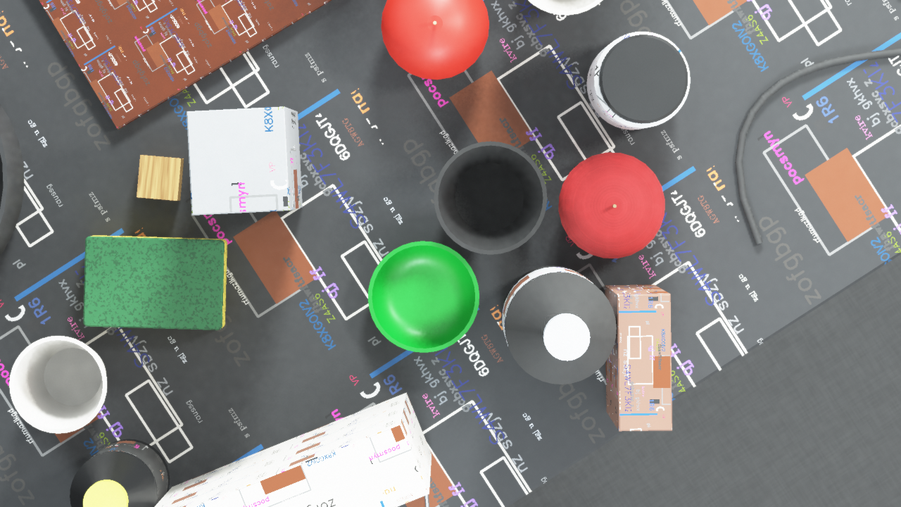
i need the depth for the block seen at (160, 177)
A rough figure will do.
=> 8 feet
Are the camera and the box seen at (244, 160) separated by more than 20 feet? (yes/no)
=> no
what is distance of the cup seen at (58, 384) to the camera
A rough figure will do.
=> 8 feet
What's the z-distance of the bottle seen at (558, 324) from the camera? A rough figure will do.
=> 7 feet
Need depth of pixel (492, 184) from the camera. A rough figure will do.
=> 8 feet
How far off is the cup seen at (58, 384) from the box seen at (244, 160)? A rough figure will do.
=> 1 foot
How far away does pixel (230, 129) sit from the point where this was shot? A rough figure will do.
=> 7 feet
